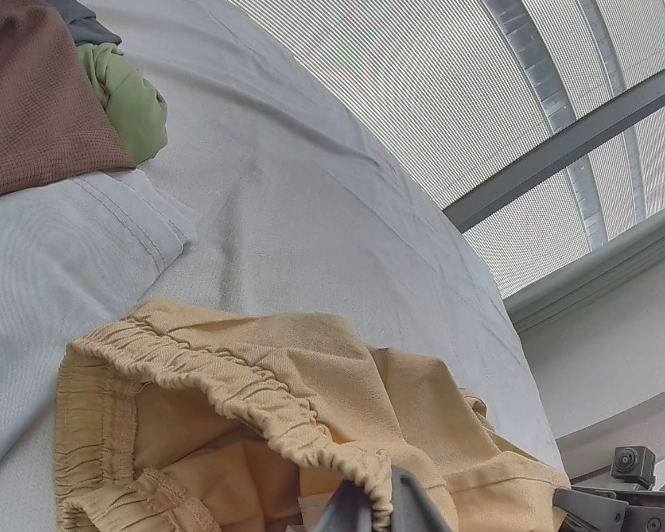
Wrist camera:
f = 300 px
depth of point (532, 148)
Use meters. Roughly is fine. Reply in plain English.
The camera sees point (532, 148) at a depth of 1.23 meters.
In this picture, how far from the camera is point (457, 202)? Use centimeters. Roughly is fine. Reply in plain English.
Along the camera's viewing axis, point (457, 202) is 144 centimeters out.
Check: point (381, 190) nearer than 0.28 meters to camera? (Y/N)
N.
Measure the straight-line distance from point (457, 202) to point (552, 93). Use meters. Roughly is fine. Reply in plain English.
In the real scene, point (457, 202) and point (552, 93) are separated by 0.70 meters, point to point.
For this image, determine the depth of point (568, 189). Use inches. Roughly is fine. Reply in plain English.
The camera sees point (568, 189) at a depth of 49 inches.
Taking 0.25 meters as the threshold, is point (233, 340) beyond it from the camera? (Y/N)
N.
